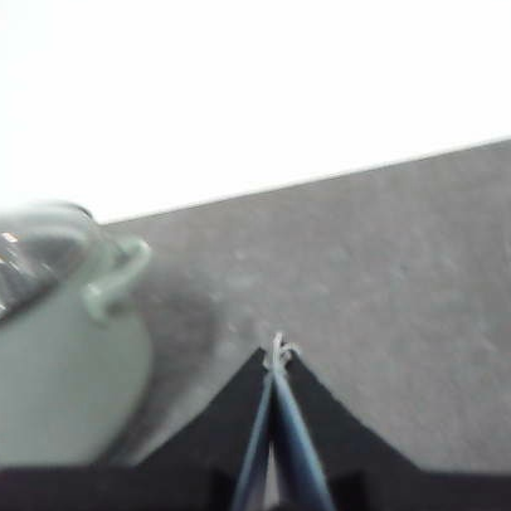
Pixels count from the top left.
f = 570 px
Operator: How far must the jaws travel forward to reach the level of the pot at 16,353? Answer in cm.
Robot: Approx. 16.6cm.
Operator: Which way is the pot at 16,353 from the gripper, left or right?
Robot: Left.
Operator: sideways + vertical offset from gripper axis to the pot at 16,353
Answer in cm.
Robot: Left: 14.9cm; down: 10.0cm.
